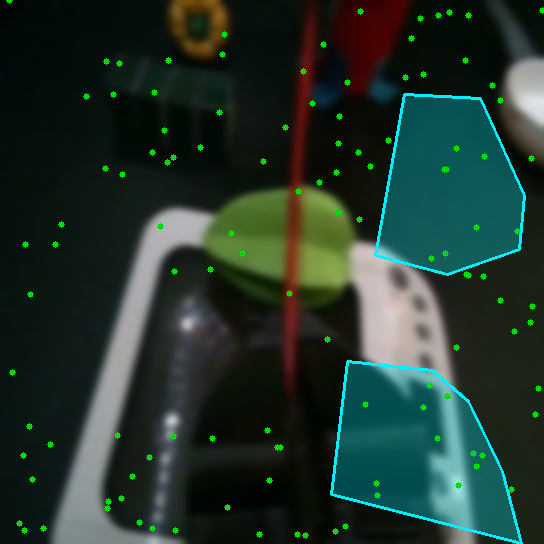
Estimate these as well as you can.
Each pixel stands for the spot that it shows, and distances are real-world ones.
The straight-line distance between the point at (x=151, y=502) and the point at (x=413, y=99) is 377 mm.
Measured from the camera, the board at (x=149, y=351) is 212 mm away.
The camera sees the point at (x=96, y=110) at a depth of 348 mm.
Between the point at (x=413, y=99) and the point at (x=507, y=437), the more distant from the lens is the point at (x=413, y=99).
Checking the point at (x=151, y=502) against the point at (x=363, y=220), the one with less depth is the point at (x=151, y=502).
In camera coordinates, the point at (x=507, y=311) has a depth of 277 mm.
